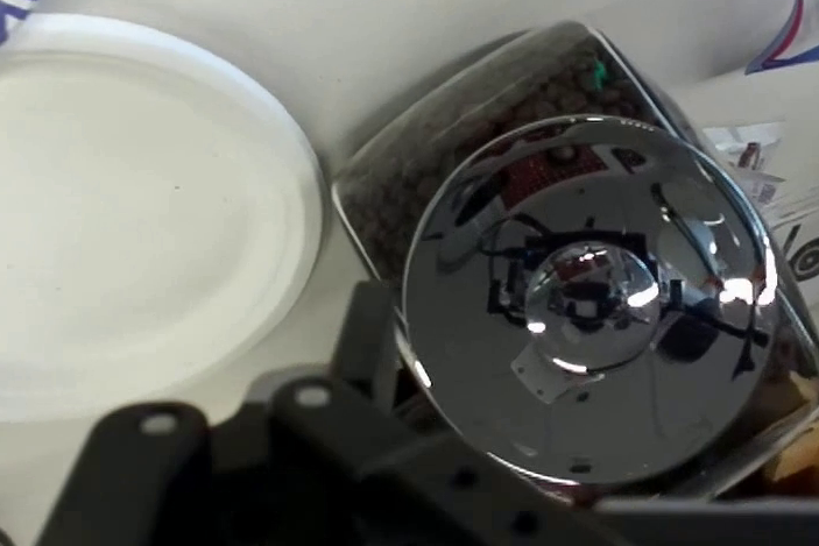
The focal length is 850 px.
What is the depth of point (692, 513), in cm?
9.6
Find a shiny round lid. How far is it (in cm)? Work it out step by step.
Location: (597, 319)
Endpoints: (428, 209), (752, 391)
Size in the image = √((752 - 428)² + (391 - 209)²) = 372 px
Actual size ≈ 12.6 cm
Distance from the camera = focal length · actual size / size in the image = 850 · 12.6 / 372 = 28.8 cm
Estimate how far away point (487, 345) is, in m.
0.293
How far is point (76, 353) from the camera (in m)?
0.425
